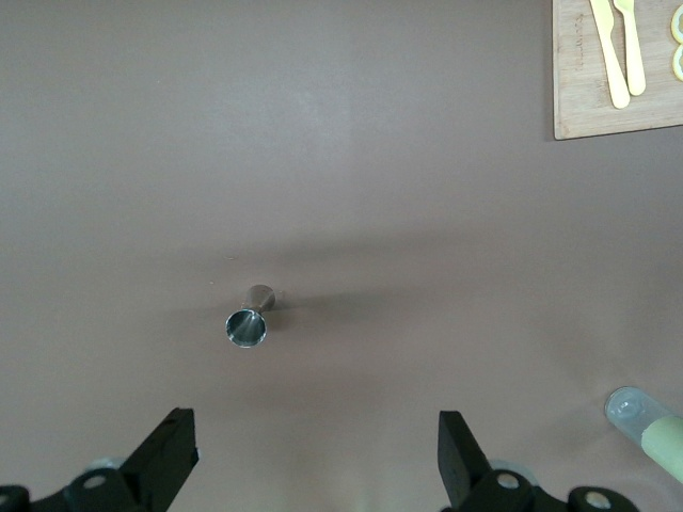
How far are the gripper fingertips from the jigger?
About 36cm.

